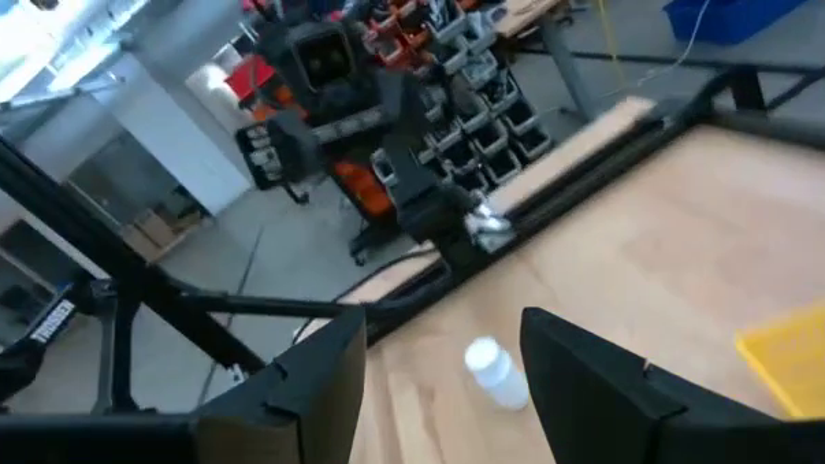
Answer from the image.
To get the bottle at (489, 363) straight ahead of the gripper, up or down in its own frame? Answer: down
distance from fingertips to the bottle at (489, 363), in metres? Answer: about 0.331 metres
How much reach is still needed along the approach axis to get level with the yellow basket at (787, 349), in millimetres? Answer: about 161 millimetres
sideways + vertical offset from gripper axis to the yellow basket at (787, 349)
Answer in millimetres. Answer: 255 millimetres to the right, 114 millimetres down
